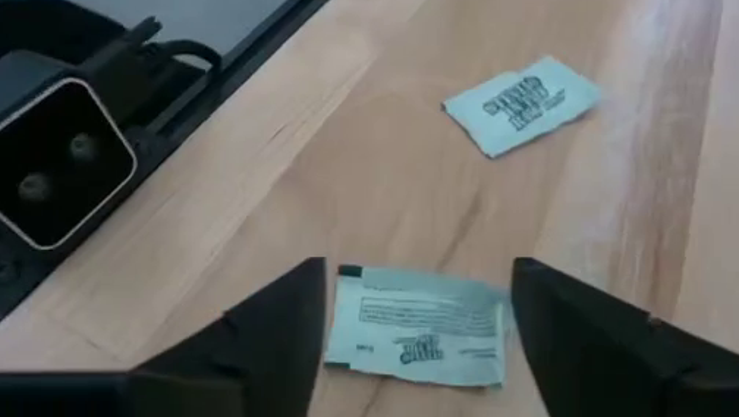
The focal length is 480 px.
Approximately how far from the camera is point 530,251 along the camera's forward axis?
0.158 meters

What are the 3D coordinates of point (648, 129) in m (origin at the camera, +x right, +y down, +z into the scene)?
(0.114, -0.032, 0.190)

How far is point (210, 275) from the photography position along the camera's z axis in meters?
0.153

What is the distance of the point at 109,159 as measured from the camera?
0.507ft

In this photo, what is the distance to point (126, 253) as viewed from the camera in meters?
0.157

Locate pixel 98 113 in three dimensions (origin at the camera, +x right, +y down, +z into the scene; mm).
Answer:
(-84, -29, 146)

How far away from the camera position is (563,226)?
6.45 inches

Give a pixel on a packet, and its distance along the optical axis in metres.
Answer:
(417, 325), 0.143 metres

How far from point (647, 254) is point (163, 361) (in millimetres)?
154

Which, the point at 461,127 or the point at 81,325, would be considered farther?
the point at 461,127

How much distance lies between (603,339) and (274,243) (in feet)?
0.367

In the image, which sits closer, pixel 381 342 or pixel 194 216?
pixel 381 342

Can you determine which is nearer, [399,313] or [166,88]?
[399,313]

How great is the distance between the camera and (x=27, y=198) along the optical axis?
0.136m

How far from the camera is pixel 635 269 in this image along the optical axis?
6.10 inches

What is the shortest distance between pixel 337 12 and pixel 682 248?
18.1cm

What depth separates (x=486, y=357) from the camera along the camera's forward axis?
13.7 centimetres

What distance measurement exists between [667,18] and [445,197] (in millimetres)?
166
